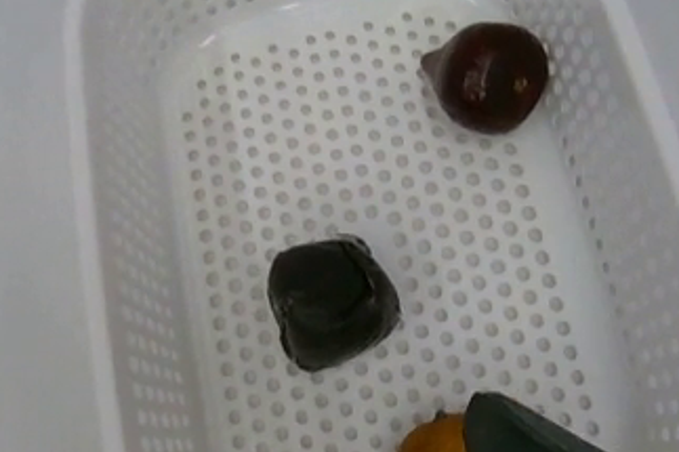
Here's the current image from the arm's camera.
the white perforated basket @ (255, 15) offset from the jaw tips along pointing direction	33 cm
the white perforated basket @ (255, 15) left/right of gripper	Right
